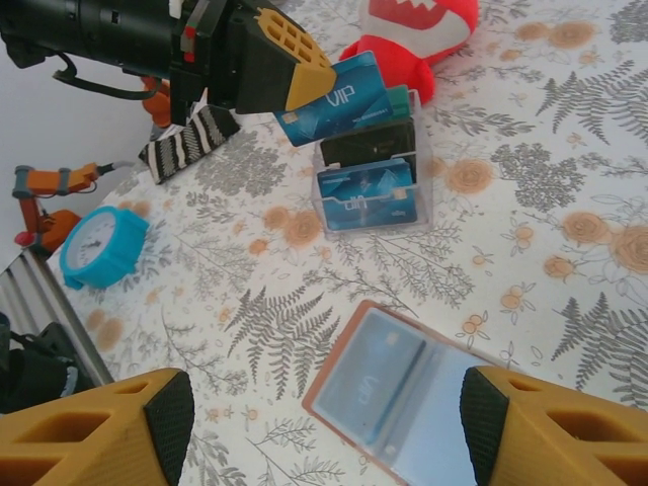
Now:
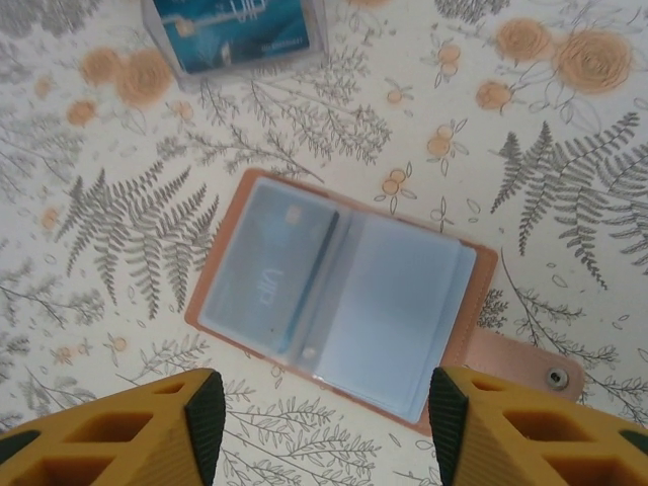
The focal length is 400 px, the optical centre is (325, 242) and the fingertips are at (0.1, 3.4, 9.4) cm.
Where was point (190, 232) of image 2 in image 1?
[316, 339]
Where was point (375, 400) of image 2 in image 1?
out of view
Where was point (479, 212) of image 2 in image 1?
[541, 358]
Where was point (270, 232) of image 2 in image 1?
[373, 348]
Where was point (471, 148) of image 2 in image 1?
[537, 306]
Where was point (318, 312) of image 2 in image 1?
[401, 417]
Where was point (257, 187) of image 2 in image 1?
[368, 314]
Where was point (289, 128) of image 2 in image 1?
[397, 273]
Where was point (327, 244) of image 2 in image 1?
[414, 364]
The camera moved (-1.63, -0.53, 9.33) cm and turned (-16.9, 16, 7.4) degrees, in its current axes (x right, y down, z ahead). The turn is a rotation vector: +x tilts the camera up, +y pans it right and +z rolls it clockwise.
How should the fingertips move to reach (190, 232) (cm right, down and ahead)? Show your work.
In image 1: (316, 339)
Lens distortion: small
With the camera's turn undone = (316, 339) rotated by (16.9, -16, -7.4) degrees = (207, 228)
Parallax in x = 207 - 190 = 17 px
Pixels from centre = 207 - 325 = -118 px
Depth = (focal length * move right - pixels from centre * move ahead) / parallax = (400 * (-1.63) - (-118) * 9.33) / 17 = (-652 - (-1100.94)) / 17 = 448.94 / 17 = 26.4 cm
Right of the camera = (x - centre x) * depth / focal length = (190 - 325) * 26.4 / 400 = -8.9 cm
Down from the camera = (y - centre y) * depth / focal length = (232 - 242) * 26.4 / 400 = -0.7 cm
From the fingertips = (right, down, depth) - fingertips = (-8.9, -0.7, 26.4) - (0.1, 3.4, 9.4) = (-9.0, -4.1, 17.0) cm
Would the fingertips close on that exact spot? no
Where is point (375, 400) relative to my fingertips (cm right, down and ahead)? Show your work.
In image 1: out of view, so can't triangulate
Depth by eye ~ 21.1 cm
Right of the camera = (x - centre x) * depth / focal length = (375 - 325) * 21.1 / 400 = 2.6 cm
Down from the camera = (y - centre y) * depth / focal length = (400 - 242) * 21.1 / 400 = 8.3 cm
From the fingertips = (right, down, depth) - fingertips = (2.6, 8.3, 21.1) - (0.1, 3.4, 9.4) = (2.5, 4.9, 11.7) cm
Would the fingertips close on that exact spot? no
